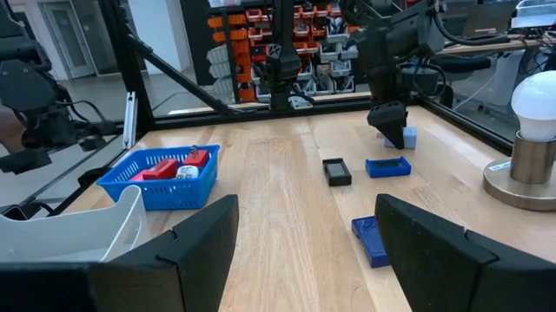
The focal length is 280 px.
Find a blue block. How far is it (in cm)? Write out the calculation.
Location: (363, 224)
Edge pixels: (361, 219), (377, 267)
Span in the image = √((377 - 361)² + (267 - 219)²) = 51 px
Physical span ≈ 5.6 cm
Depth = focal length × physical span / span in the image = 280 × 5.6 / 51 = 30.7 cm
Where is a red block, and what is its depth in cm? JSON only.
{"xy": [197, 157], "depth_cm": 42.9}
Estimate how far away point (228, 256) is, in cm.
9.1
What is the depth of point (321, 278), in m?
0.275
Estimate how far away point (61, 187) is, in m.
2.314
